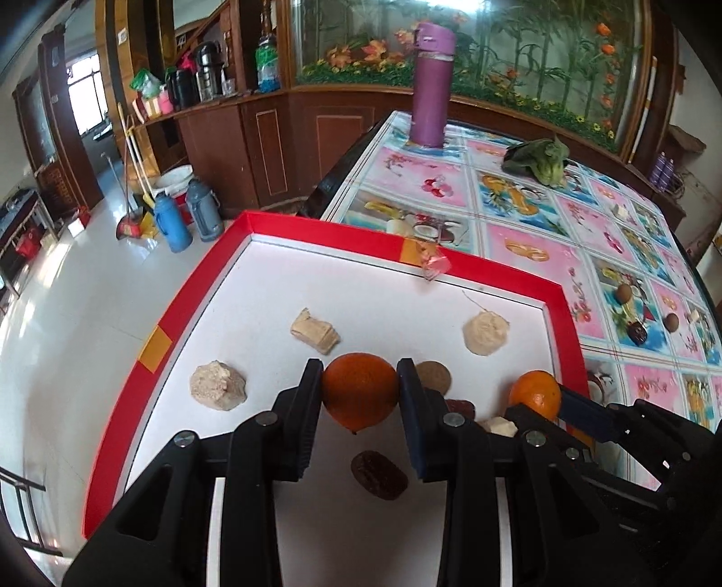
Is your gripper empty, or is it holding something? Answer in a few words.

Holding something

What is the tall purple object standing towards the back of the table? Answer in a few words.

A bottle or flask

Depth check: which is nearer the camera, the red tray at pixel (325, 233) or the dark red date at pixel (378, 475)?

The dark red date.

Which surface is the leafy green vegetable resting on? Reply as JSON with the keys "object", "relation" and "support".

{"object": "leafy green vegetable", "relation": "on", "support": "patterned tablecloth"}

